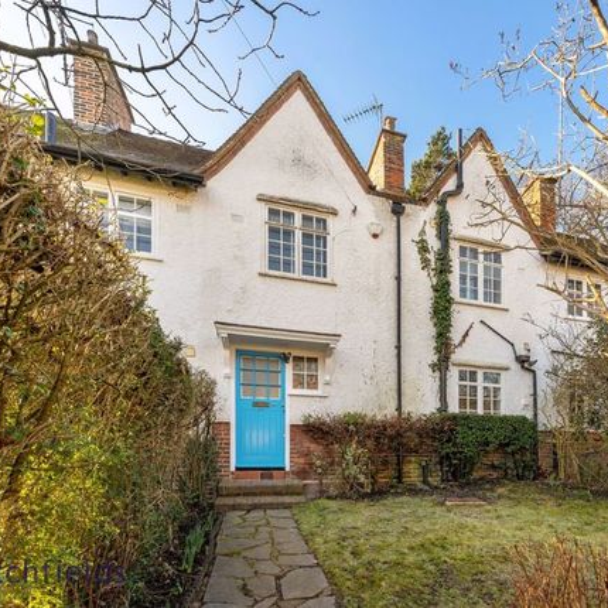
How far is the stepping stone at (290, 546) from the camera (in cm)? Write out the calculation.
Endpoints: (275, 547), (306, 545)
Real span ≈ 35.6 cm
Span in pixels = √((306 − 275)² + (547 − 545)²) = 31 px
Focal length ≈ 500 px
Distance from the camera = focal length × real span ÷ span in pixels = 500 × 35.6 ÷ 31 = 574.2 cm
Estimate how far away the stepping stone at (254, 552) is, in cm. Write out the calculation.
Endpoints: (241, 552), (271, 552)
Real span ≈ 32.3 cm
Span in pixels = 271 − 241 = 30 px
Distance from the camera = focal length × real span ÷ span in pixels = 500 × 32.3 ÷ 30 = 538.3 cm
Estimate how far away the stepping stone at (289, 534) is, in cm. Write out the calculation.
Endpoints: (273, 537), (301, 537)
Real span ≈ 34.5 cm
Span in pixels = 301 − 273 = 28 px
Distance from the camera = focal length × real span ÷ span in pixels = 500 × 34.5 ÷ 28 = 616.1 cm
